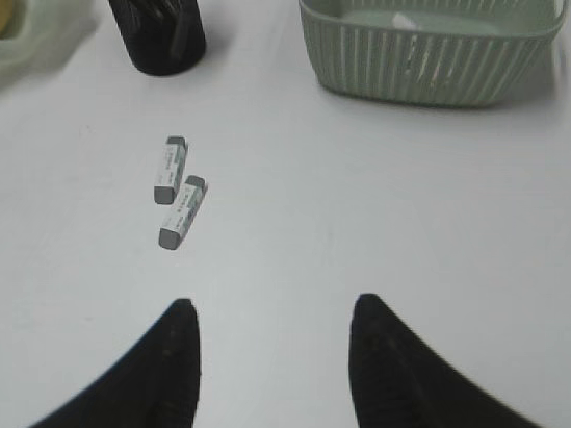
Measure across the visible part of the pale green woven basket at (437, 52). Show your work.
Real span ≈ 17.0 cm
Edges: (308, 53), (539, 53)
Apparent span = 539 - 308 = 231 px
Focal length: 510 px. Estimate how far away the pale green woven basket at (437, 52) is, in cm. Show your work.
Distance = focal length · real span / apparent span = 510 · 17.0 / 231 = 37.5 cm
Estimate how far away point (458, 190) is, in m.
0.389
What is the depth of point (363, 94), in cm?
43.6
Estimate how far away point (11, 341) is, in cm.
34.8
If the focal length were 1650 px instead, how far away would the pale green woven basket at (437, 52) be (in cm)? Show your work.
Distance = focal length · real span / apparent span = 1650 · 17.0 / 231 = 121.4 cm
